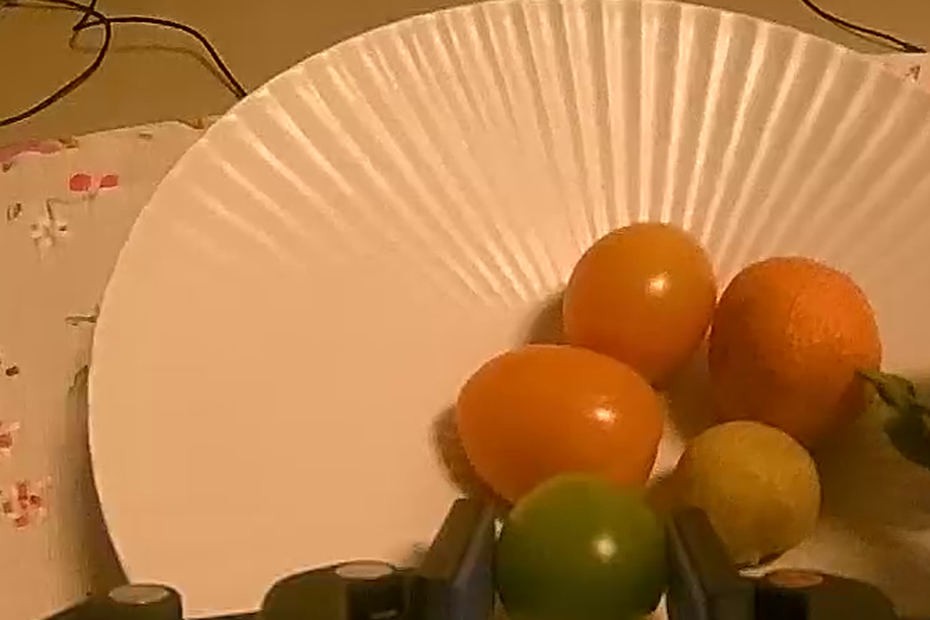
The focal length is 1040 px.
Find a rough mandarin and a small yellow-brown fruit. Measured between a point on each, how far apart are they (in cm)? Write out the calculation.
Rough mandarin: pixel (793, 342), depth ~ 19.3 cm
Small yellow-brown fruit: pixel (748, 490), depth ~ 18.1 cm
Offset in the image plane ~ 2.8 cm
Depth offset = 19.3 - 18.1 = 1.2 cm
Total distance = sqrt(offset in the image plane**2 + depth offset**2) = sqrt(2.8**2 + 1.2**2) = 3.0 cm
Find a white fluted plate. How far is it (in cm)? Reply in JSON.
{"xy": [402, 146], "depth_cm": 23.1}
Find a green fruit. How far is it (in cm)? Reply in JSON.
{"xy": [583, 558], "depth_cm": 14.9}
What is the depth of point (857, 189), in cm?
24.4
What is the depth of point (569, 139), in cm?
24.6
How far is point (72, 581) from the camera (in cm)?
17.7
